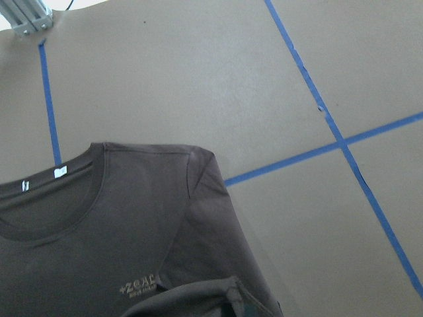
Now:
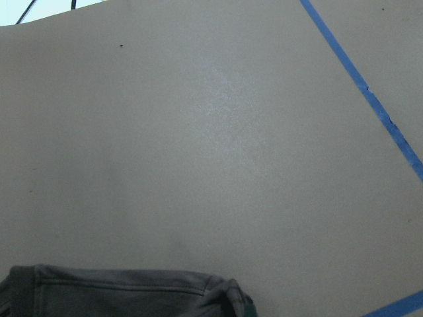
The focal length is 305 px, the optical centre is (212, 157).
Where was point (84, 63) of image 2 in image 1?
[121, 33]
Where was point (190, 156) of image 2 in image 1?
[185, 87]
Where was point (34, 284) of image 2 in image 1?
[101, 151]
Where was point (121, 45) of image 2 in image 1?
[144, 22]
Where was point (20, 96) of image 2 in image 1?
[84, 54]
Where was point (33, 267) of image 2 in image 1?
[100, 143]
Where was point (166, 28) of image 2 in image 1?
[172, 10]
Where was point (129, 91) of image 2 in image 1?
[149, 50]
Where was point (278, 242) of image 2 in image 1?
[231, 130]
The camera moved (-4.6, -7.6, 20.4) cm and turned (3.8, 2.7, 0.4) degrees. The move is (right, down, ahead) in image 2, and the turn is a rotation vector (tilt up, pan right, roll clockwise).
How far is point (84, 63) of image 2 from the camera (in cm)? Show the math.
Match in image 1: (121, 33)
Lens distortion: small
With the camera's turn undone = (121, 33) rotated by (-3.8, -2.7, -0.4) degrees = (107, 55)
Shift in x = 107 - 84 = 23 px
Pixels from centre = 107 - 212 = -105 px
Depth = (focal length * move right - pixels from centre * move ahead) / shift = (305 * (-4.6) - (-105) * 20.4) / 23 = (-1403 - (-2142)) / 23 = 739 / 23 = 32.1 cm
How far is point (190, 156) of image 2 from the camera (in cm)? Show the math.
Match in image 1: (185, 87)
Lens distortion: small
With the camera's turn undone = (185, 87) rotated by (-3.8, -2.7, -0.4) degrees = (170, 108)
Shift in y = 108 - 156 = -48 px
Pixels from centre = 108 - 157 = -49 px
Depth = (focal length * move down - pixels from centre * move ahead) / shift = (305 * (-7.6) - (-49) * 20.4) / (-48) = (-2318 - (-999.6)) / (-48) = -1318.4 / (-48) = 27.5 cm
